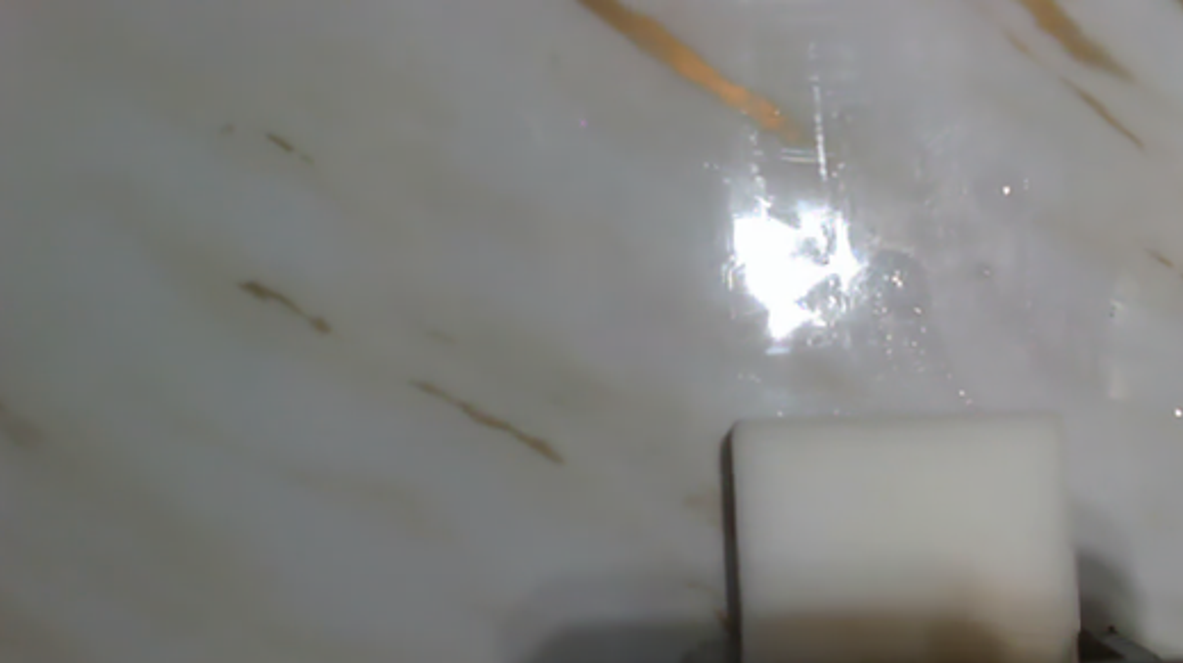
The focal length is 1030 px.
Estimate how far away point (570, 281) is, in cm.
23.6
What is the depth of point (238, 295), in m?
0.235
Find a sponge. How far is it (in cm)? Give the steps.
Pixel: (906, 559)
Edges: (739, 577), (1074, 570)
Span in pixels = √((1074 − 739)² + (577 − 570)²) = 335 px
Real span ≈ 6.8 cm
Distance = focal length × real span ÷ span in pixels = 1030 × 6.8 ÷ 335 = 20.9 cm
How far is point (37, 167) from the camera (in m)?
0.236
